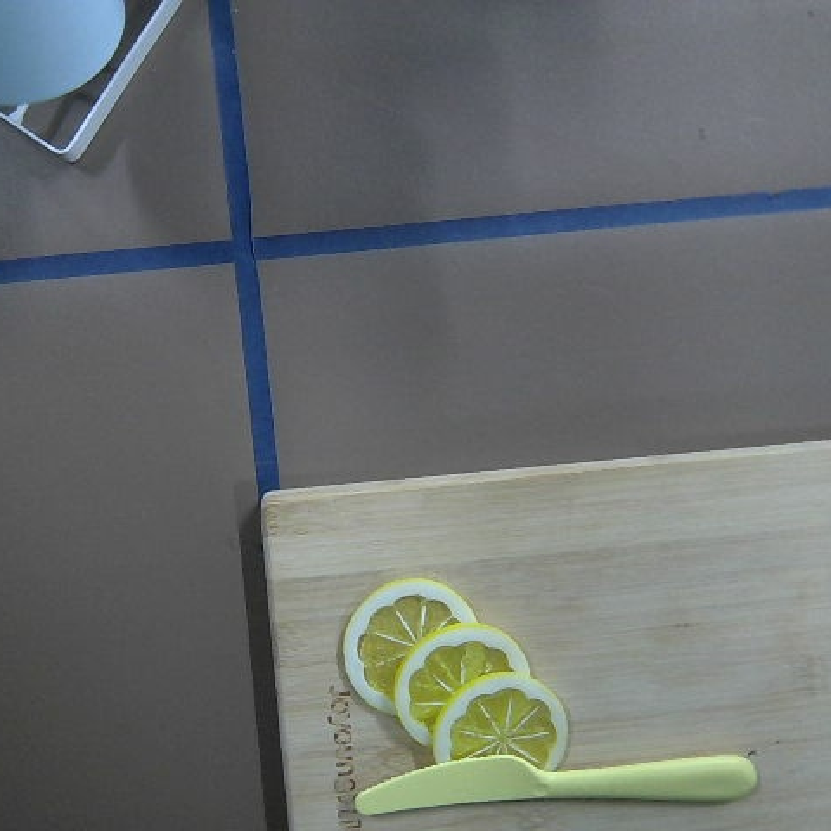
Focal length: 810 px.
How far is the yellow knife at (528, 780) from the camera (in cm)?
35.4
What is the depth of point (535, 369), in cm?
35.6
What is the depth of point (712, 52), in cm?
35.3
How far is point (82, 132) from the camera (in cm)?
33.0
